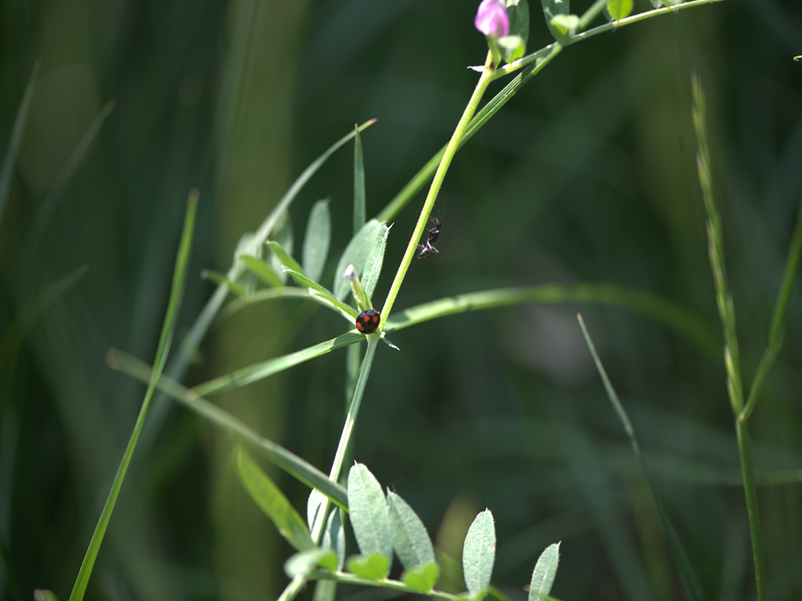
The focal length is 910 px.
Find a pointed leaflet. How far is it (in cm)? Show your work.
Position in the image: (369, 512)
Opposite edges: (357, 463), (384, 574)
Size in pixels = √((384 − 357)² + (574 − 463)²) = 114 px
True size ≈ 1.8 cm
Depth = focal length × true size ÷ size in pixels = 910 × 1.8 ÷ 114 = 14.4 cm
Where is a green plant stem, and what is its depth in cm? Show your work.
Position in the image: (435, 188)
Opposite edges: (379, 329), (488, 55)
Size in pixels = √((488 − 379)² + (329 − 55)²) = 295 px
True size ≈ 5.0 cm
Depth = focal length × true size ÷ size in pixels = 910 × 5.0 ÷ 295 = 15.4 cm
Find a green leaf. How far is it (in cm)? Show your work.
Position in the image: (234, 428)
Opposite edges: (109, 351), (347, 500)
Size in pixels = √((347 − 109)² + (500 − 351)²) = 281 px
True size ≈ 4.9 cm
Depth = focal length × true size ÷ size in pixels = 910 × 4.9 ÷ 281 = 15.9 cm
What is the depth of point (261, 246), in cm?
20.6
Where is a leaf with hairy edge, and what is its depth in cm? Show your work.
Position in the image: (272, 502)
Opposite edges: (235, 451), (308, 548)
Size in pixels = √((308 − 235)² + (548 − 451)²) = 121 px
True size ≈ 1.8 cm
Depth = focal length × true size ÷ size in pixels = 910 × 1.8 ÷ 121 = 13.5 cm
